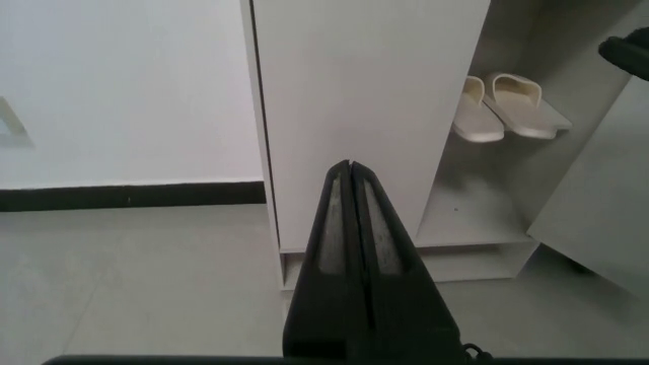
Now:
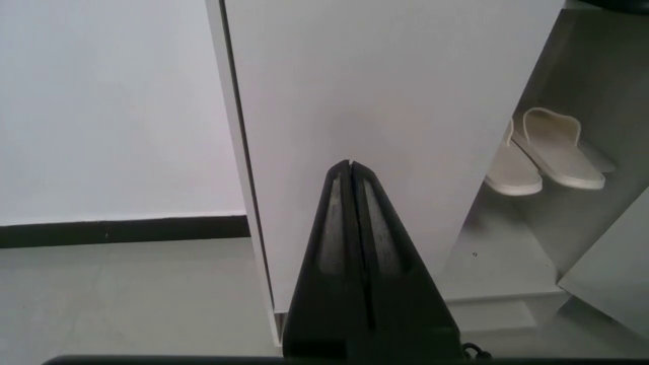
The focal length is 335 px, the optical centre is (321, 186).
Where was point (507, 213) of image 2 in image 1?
[486, 176]
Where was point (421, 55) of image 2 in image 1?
[396, 14]
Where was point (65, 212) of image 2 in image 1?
[93, 177]
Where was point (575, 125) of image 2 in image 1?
[537, 89]
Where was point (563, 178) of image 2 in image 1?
[522, 130]
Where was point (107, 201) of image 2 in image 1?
[131, 166]
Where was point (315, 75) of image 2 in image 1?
[318, 29]
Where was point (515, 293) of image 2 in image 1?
[490, 239]
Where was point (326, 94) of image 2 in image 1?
[325, 45]
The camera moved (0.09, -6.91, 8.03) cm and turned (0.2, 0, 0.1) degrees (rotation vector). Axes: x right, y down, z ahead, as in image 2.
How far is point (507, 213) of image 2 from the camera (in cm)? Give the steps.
Same point in image 1: (486, 176)
Lens distortion: small
With the camera's turn undone = (486, 176) rotated by (-0.2, 0, -0.1) degrees = (486, 177)
Disparity in y = 177 - 213 = -36 px
Pixels from centre = 177 - 186 = -9 px
Depth = (focal length × move down - pixels from centre × move ahead) / disparity = (335 × (-6.91) - (-9) × 8.03) / (-36) = (-2314.85 - (-72.27)) / (-36) = -2242.58 / (-36) = 62.3 cm
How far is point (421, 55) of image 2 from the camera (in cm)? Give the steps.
Same point in image 1: (396, 14)
Lens distortion: small
With the camera's turn undone = (396, 14) rotated by (-0.2, 0, -0.1) degrees = (396, 15)
Disparity in y = 15 - 55 = -40 px
Pixels from centre = 15 - 186 = -171 px
Depth = (focal length × move down - pixels from centre × move ahead) / disparity = (335 × (-6.91) - (-171) × 8.03) / (-40) = (-2314.85 - (-1373.13)) / (-40) = -941.72 / (-40) = 23.5 cm
